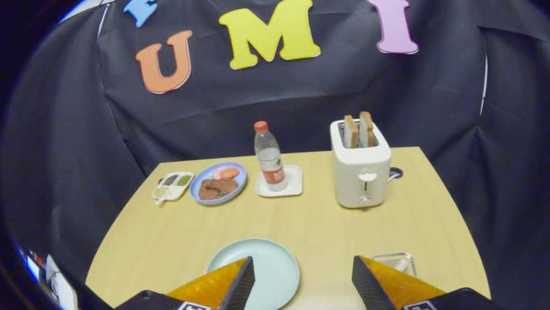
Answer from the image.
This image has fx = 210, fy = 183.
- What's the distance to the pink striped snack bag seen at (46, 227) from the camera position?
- I can't see the pink striped snack bag here.
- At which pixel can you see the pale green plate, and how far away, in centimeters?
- (273, 269), 36 centimetres
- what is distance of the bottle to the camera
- 52 centimetres
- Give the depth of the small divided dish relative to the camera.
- 69 centimetres
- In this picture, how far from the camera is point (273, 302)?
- 29 centimetres
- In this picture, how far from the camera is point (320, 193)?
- 55 centimetres
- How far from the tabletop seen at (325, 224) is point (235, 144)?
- 58 centimetres
